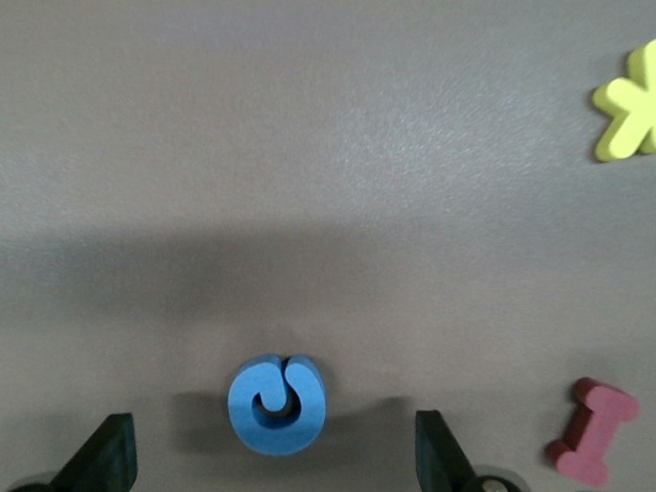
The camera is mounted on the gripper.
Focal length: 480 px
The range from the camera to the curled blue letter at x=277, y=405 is 5.9 inches.
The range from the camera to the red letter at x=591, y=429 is 6.1 inches.
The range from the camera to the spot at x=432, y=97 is 5.9 inches.
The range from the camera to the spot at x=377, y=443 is 6.3 inches.
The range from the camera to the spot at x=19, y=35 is 5.8 inches.
